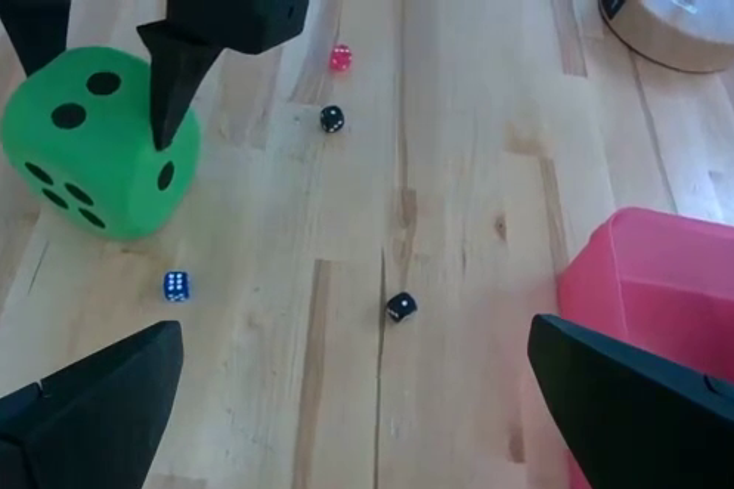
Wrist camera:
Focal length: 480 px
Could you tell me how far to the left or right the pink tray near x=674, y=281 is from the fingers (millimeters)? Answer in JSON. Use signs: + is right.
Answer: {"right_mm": 228}
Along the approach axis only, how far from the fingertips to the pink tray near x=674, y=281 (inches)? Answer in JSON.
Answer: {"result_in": 8.0}
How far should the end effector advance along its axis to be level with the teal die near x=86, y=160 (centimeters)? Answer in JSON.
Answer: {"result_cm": 14.4}
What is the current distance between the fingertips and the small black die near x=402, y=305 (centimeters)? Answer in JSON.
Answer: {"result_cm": 18.6}
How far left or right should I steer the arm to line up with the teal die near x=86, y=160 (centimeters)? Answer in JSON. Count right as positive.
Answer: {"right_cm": -12.7}
